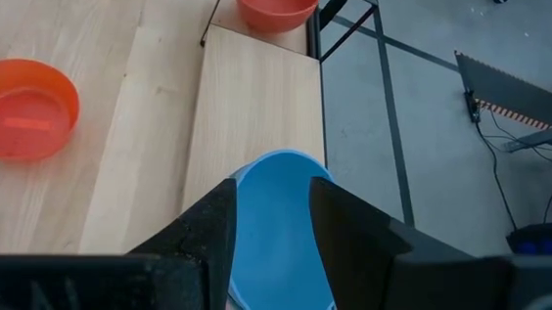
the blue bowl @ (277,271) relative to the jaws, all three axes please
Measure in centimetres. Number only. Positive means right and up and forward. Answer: [+2.7, -19.4, +16.5]
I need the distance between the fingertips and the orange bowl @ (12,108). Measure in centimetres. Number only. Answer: 38.9
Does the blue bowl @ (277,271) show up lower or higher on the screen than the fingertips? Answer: lower
